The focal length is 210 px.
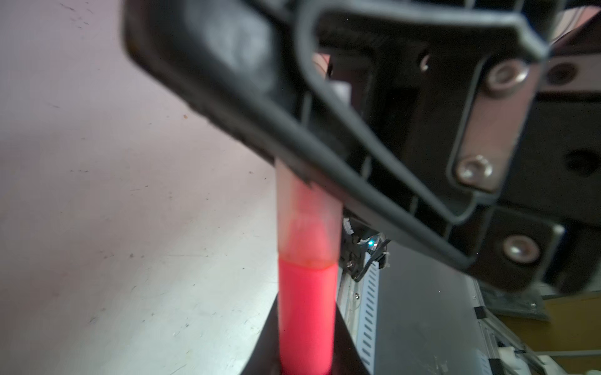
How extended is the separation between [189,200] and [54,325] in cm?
14.9

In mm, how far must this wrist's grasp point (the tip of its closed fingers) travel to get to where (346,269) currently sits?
306

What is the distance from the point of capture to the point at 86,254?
19.9 centimetres

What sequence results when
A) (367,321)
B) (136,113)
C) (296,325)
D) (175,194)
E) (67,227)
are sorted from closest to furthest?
(296,325), (67,227), (175,194), (136,113), (367,321)

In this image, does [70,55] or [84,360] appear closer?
[84,360]

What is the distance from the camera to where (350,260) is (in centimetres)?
38.7

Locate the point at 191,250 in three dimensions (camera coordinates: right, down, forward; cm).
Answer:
(-13.5, 7.6, 25.3)

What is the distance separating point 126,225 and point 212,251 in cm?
9.5

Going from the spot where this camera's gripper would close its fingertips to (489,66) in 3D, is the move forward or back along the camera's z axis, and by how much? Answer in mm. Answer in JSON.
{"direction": "back", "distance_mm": 44}

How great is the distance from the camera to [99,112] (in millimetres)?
269

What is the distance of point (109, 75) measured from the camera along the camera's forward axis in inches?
11.89

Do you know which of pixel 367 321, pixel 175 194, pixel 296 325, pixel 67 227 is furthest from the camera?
pixel 367 321

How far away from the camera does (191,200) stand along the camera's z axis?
28.3 cm

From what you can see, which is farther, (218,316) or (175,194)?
(175,194)

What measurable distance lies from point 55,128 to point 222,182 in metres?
0.185

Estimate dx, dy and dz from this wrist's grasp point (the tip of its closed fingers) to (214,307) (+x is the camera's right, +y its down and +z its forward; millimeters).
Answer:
(-100, 81, 145)

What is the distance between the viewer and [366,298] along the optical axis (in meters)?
0.377

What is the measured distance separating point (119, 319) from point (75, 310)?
33 millimetres

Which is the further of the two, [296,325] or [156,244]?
[156,244]

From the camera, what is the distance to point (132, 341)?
18.9 centimetres

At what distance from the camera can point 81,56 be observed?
291 millimetres

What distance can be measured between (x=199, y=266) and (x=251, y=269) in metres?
0.066

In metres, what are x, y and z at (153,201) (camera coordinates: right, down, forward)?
(-0.182, 0.020, 0.255)

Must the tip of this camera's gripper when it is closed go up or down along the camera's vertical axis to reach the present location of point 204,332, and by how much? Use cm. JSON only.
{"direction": "down", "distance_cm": 9.7}

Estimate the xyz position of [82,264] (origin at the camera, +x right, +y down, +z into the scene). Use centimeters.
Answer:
(-20.4, 7.0, 19.5)

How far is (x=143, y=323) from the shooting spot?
0.199m

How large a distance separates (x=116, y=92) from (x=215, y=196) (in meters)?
0.193
